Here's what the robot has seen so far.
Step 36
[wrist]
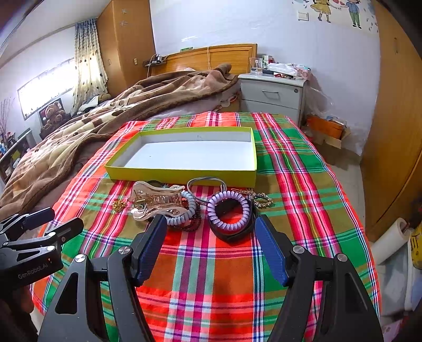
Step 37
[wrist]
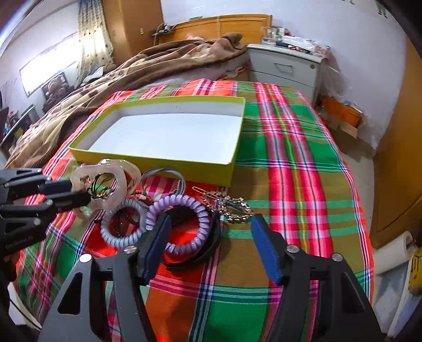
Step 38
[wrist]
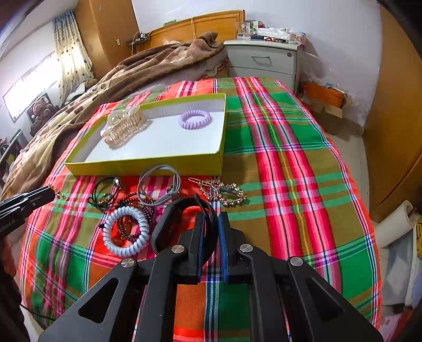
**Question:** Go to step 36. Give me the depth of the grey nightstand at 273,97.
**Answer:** In camera coordinates, the grey nightstand at 273,97 has a depth of 32.6 inches.

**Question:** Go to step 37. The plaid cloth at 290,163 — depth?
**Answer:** The range from the camera to the plaid cloth at 290,163 is 7.1 inches.

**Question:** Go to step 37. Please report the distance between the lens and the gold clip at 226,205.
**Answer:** The z-distance from the camera to the gold clip at 226,205 is 6.1 inches.

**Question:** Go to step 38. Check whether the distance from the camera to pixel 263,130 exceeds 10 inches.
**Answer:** no

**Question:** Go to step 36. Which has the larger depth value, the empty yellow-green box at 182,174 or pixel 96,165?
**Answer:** Of the empty yellow-green box at 182,174 and pixel 96,165, the more remote from the camera is pixel 96,165.

